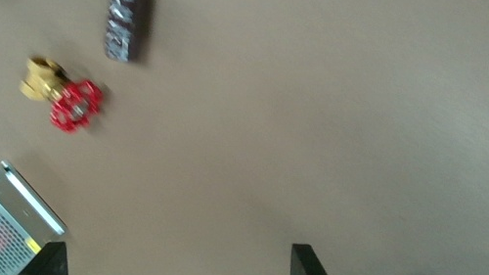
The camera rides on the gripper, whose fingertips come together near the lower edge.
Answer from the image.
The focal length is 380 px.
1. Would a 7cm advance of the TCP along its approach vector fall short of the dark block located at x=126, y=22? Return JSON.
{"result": true}
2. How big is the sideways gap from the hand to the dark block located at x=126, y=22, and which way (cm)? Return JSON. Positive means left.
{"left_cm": 5}
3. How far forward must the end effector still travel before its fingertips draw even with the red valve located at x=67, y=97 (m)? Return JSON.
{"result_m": 0.16}
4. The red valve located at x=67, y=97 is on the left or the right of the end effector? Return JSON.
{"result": "left"}
